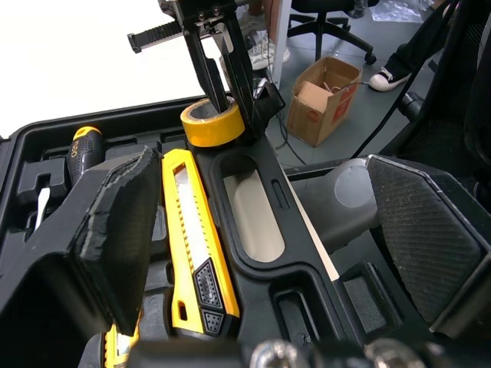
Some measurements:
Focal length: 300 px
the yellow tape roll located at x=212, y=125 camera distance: 21.5 centimetres
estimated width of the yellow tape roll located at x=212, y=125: 4.3 centimetres
